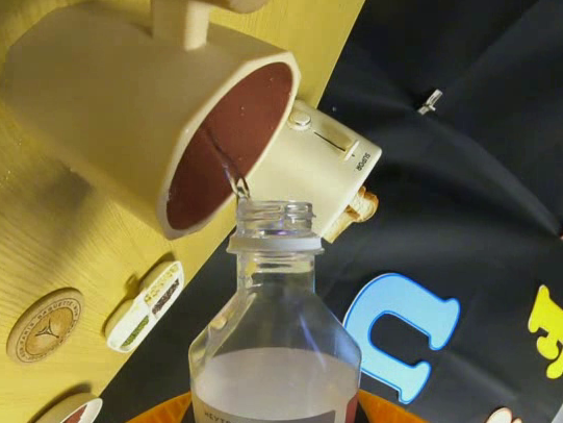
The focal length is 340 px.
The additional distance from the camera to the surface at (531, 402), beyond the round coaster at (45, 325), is 49.4 centimetres.
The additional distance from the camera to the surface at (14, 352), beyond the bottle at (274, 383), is 9.2 centimetres.
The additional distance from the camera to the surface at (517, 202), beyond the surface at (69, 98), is 91.3 centimetres.
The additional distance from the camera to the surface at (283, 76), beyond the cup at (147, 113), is 4.2 centimetres.
